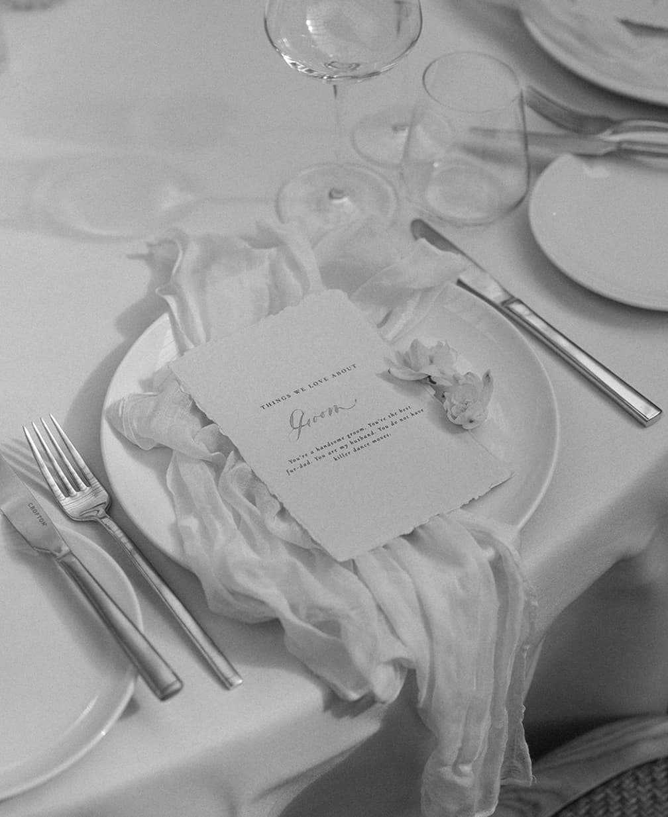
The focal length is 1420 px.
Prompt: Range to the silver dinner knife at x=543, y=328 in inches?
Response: Relative to the camera, the silver dinner knife at x=543, y=328 sits at a depth of 35.8 inches.

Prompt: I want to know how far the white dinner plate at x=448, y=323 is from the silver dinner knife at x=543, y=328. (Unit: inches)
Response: The white dinner plate at x=448, y=323 and the silver dinner knife at x=543, y=328 are 2.5 inches apart.

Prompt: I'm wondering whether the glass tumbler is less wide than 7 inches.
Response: yes

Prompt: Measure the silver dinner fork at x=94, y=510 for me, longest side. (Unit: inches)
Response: End to end, the silver dinner fork at x=94, y=510 spans about 7.5 inches.

